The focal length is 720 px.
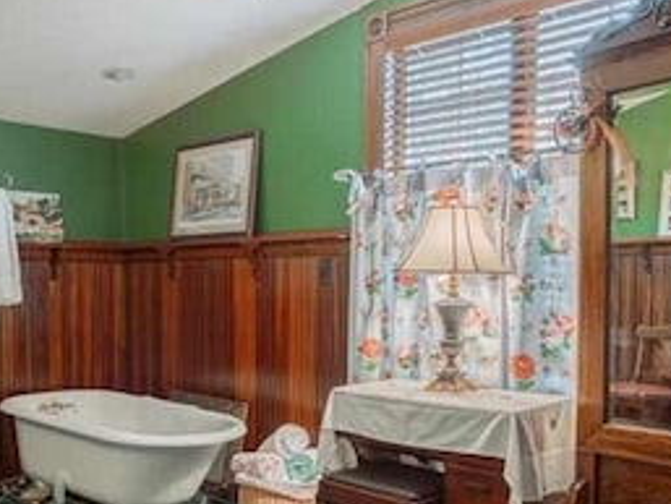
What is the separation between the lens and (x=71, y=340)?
4.78 meters

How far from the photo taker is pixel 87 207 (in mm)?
5003

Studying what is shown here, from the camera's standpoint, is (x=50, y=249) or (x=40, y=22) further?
(x=50, y=249)

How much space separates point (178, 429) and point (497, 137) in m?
2.45

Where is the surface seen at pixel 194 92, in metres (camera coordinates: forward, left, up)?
(4.63, 0.93, 1.01)

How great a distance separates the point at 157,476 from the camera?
3570 millimetres

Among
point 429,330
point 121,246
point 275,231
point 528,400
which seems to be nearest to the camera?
point 528,400

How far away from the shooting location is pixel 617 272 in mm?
2454

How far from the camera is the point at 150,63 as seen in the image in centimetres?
414

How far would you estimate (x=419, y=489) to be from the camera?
2.84 meters

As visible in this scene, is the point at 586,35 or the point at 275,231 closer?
the point at 586,35

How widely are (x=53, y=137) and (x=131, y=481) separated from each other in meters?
2.53

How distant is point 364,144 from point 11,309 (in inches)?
99.9

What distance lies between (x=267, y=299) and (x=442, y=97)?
4.72 feet

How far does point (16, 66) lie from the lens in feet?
12.8

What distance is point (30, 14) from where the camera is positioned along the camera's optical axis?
3386 mm

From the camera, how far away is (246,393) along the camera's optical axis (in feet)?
13.9

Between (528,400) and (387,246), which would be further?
(387,246)

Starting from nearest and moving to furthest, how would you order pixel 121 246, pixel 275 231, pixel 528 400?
pixel 528 400 < pixel 275 231 < pixel 121 246

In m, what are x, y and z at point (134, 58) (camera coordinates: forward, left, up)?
(4.04, 1.16, 1.08)

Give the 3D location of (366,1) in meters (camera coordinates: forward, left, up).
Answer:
(3.83, -0.12, 1.24)

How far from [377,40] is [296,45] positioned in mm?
567

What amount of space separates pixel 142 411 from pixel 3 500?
1005 mm
